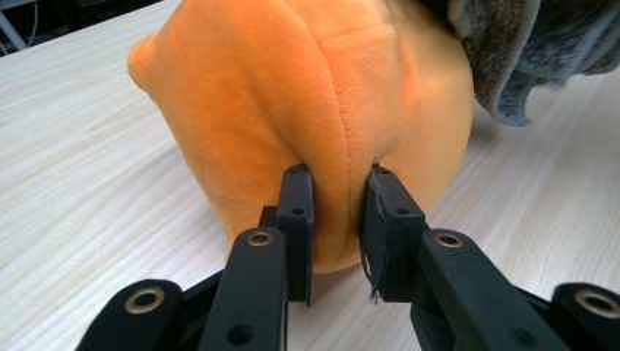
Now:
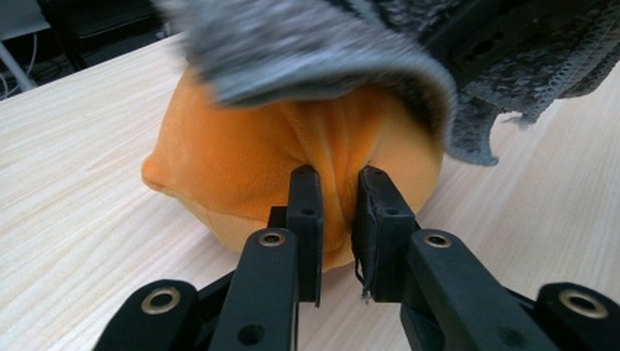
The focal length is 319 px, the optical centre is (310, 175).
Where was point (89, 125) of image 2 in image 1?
[88, 85]
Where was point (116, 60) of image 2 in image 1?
[117, 20]
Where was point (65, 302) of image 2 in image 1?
[61, 270]
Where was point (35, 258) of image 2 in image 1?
[29, 223]
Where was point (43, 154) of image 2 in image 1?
[38, 115]
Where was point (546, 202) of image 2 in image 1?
[596, 174]
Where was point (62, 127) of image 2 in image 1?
[59, 88]
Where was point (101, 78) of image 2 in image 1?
[101, 38]
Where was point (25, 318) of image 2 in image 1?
[18, 287]
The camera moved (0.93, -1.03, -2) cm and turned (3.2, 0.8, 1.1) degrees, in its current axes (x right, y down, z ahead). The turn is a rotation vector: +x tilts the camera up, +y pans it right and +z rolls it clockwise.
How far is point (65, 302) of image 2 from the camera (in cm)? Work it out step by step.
Same point in image 1: (61, 270)
Lens distortion: small
Without the rotation = (61, 270) rotated by (-3.2, -0.8, -1.1) degrees = (51, 296)
Parallax in x = 51 - 65 = -14 px
Pixels from centre = 51 - 310 = -259 px
Depth = (focal length × move right - pixels from centre × move ahead) / parallax = (319 × 0.93 - (-259) × (-2)) / (-14) = (296.67 - 518) / (-14) = -221.33 / (-14) = 15.8 cm
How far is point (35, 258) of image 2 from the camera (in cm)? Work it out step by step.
Same point in image 1: (29, 223)
Lens distortion: small
Without the rotation = (29, 223) rotated by (-3.2, -0.8, -1.1) degrees = (19, 248)
Parallax in x = 19 - 35 = -16 px
Pixels from centre = 19 - 310 = -291 px
Depth = (focal length × move right - pixels from centre × move ahead) / parallax = (319 × 0.93 - (-291) × (-2)) / (-16) = (296.67 - 582) / (-16) = -285.33 / (-16) = 17.8 cm
